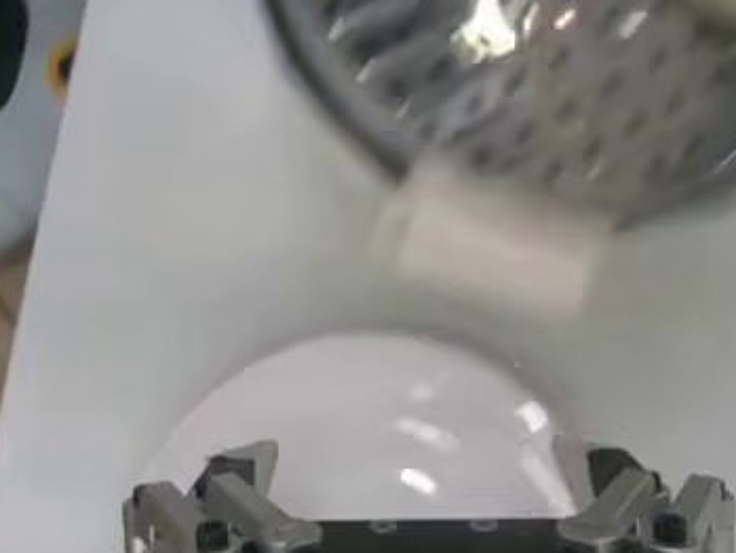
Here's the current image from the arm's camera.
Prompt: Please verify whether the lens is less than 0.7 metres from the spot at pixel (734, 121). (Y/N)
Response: Y.

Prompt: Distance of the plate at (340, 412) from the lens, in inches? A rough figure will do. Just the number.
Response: 18

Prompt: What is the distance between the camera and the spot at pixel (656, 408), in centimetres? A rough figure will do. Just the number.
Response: 48

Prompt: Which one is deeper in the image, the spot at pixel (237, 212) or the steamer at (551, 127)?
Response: spot at pixel (237, 212)

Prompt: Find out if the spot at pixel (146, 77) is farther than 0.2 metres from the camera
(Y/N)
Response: Y.

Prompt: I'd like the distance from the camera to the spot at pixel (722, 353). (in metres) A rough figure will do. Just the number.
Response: 0.49

